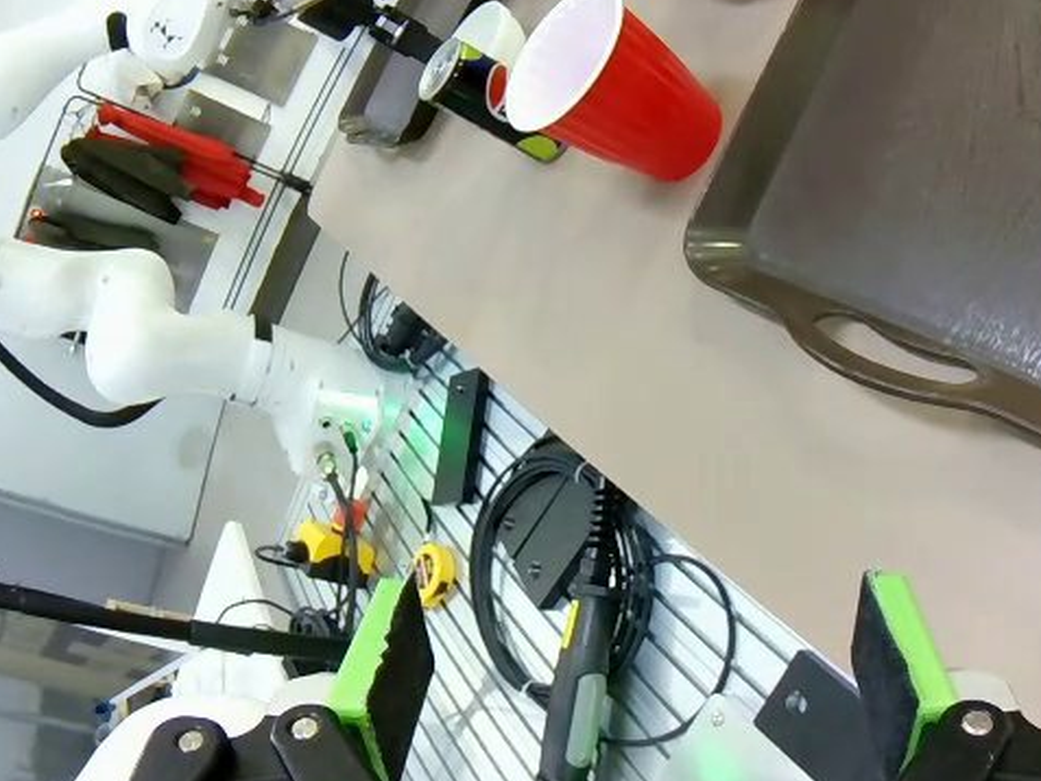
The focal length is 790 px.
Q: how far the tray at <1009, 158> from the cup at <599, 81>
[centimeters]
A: 20.9 centimeters
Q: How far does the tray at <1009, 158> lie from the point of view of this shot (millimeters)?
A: 319 millimeters
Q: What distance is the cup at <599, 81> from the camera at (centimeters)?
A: 39.6 centimeters
